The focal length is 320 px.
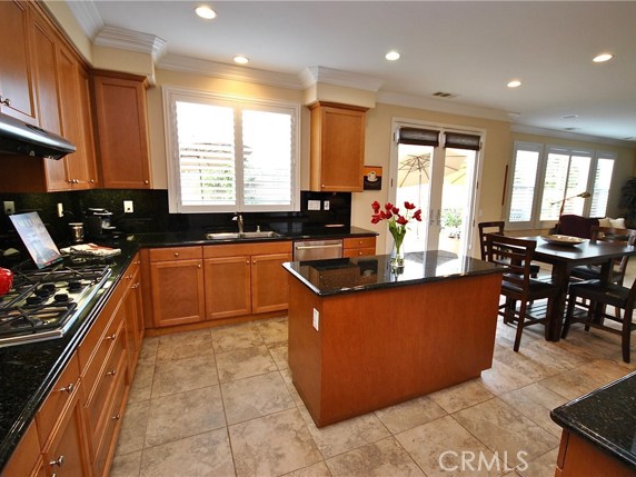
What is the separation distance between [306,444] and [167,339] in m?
1.83

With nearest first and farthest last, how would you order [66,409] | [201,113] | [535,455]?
[66,409], [535,455], [201,113]

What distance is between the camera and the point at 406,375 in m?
2.12

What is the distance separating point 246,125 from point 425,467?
340 cm

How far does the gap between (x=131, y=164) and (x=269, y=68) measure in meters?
1.71

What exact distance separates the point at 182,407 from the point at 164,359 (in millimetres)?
689

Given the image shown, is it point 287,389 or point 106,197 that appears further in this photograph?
point 106,197

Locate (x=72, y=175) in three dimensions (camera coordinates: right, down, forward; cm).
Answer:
(-177, -46, 232)

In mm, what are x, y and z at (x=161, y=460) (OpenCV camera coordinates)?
(-841, 1200, 1724)

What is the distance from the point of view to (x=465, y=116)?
15.3ft

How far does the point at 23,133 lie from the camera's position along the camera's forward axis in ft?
4.31

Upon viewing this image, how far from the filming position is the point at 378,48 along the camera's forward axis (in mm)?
2819

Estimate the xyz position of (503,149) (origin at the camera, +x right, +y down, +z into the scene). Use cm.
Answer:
(300, -144, 505)

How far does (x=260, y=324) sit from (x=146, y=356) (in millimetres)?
1081

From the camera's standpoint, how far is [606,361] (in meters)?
2.73

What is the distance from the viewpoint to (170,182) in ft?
11.0

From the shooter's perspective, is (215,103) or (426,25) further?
(215,103)

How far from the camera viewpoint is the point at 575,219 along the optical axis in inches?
235

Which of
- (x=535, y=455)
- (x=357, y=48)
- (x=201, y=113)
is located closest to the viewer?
(x=535, y=455)

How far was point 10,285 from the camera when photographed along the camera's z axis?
1.43 metres

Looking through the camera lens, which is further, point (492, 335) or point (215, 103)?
point (215, 103)

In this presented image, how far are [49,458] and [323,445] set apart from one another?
1.32 meters

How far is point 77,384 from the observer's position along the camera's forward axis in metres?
1.20
